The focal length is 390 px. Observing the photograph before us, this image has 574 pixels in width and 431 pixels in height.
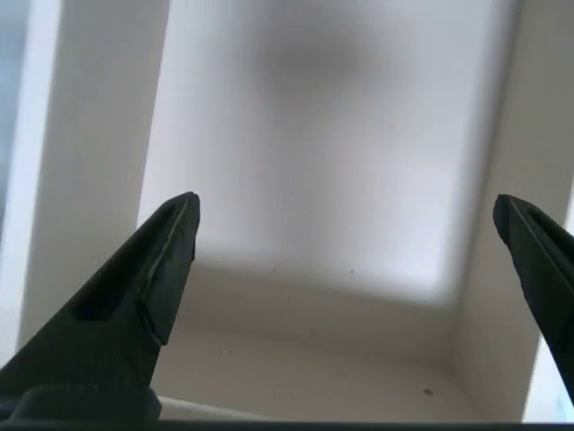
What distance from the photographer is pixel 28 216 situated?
267 mm

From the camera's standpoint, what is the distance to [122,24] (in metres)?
0.319

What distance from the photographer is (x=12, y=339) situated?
0.914 feet

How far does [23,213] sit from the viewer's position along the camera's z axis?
0.268 metres

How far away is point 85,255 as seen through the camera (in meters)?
0.303

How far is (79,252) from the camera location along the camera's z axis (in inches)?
11.98

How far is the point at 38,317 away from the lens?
0.930 ft

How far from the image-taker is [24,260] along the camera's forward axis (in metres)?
0.273

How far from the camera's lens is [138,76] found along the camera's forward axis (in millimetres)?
347
